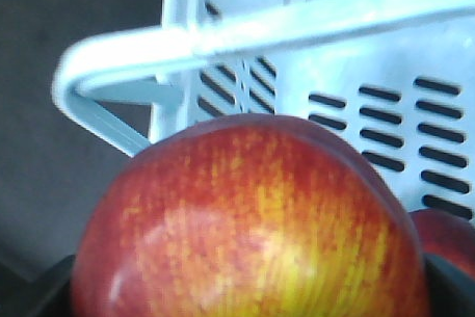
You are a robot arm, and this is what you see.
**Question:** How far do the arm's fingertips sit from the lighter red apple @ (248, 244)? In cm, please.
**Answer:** 3.9

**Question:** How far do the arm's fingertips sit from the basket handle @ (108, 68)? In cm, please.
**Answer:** 10.1

